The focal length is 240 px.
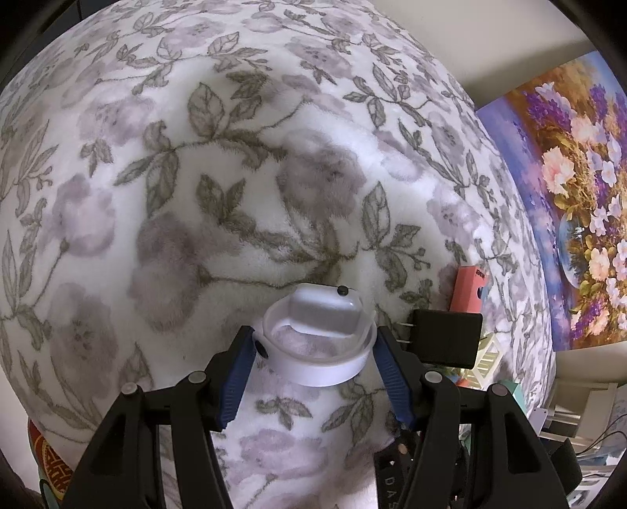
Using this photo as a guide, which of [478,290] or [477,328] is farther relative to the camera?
[478,290]

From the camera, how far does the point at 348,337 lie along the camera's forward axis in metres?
0.126

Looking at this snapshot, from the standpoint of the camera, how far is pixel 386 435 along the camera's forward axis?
157mm

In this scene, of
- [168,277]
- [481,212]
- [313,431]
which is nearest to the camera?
[168,277]

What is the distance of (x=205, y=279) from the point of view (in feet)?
0.404

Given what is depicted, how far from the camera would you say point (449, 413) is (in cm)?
5.3

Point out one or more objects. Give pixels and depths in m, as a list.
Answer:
- black charger (447, 337): 0.143 m
- white round flip cap (321, 366): 0.098 m
- floral blanket (235, 176): 0.133 m

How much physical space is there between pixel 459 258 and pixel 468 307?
0.169 feet

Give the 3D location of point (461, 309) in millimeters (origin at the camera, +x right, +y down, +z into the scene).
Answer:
(125, 34, 172)

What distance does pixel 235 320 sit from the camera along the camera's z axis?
0.127 metres

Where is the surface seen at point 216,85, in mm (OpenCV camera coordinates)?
(-71, -137, 129)

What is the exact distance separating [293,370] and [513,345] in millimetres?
330

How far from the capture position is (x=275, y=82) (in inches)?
5.56

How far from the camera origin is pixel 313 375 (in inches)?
3.95

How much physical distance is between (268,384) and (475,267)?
18.9 centimetres

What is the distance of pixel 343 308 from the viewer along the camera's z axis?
12.1 centimetres

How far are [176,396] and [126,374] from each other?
0.078 m

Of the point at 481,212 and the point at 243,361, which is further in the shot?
the point at 481,212
